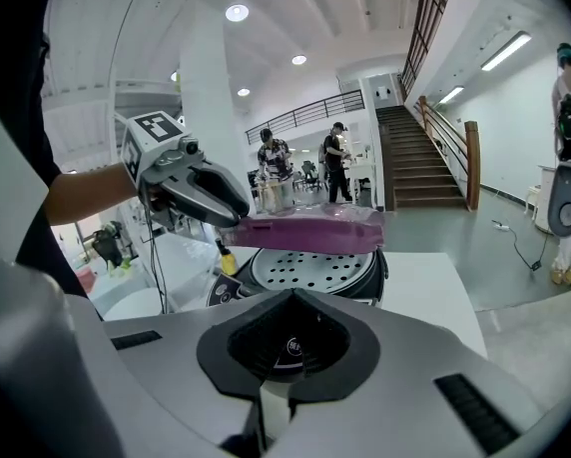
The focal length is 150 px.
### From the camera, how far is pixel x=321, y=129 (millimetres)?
It's roughly 5477 millimetres from the lens.

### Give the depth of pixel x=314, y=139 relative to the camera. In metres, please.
That's 5.872 metres.

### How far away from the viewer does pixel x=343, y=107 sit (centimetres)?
Close to 478.0 centimetres.

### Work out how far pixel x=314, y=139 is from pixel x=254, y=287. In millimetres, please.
That's roughly 7077 millimetres.

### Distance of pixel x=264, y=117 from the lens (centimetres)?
Maybe 632.4 centimetres.

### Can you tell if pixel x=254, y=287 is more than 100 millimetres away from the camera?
Yep.

